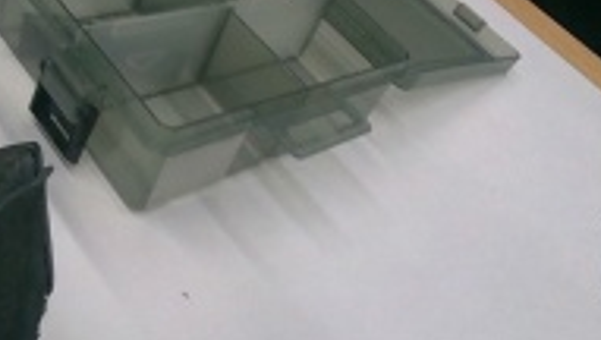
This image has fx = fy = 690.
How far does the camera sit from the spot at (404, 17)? Estimated at 0.392 m.
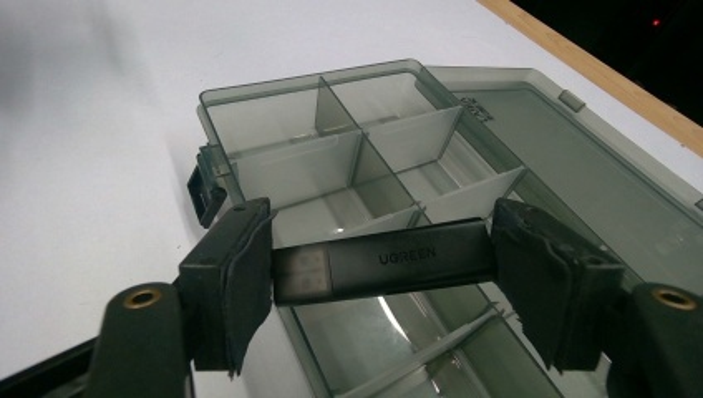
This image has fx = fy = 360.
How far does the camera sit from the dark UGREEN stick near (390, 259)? Estimated at 0.085 m.
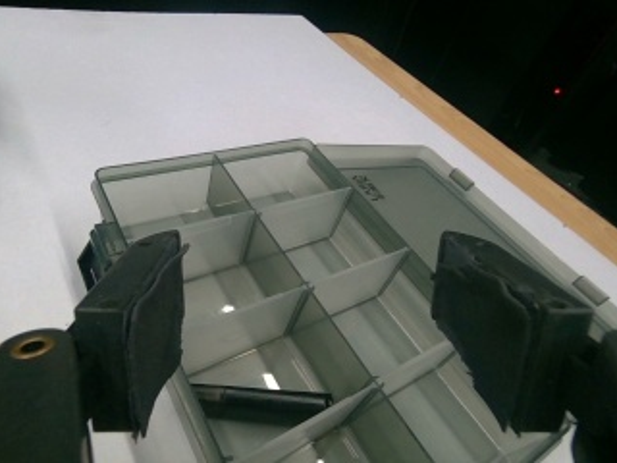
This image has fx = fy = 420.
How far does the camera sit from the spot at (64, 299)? Estimated at 0.188 m.
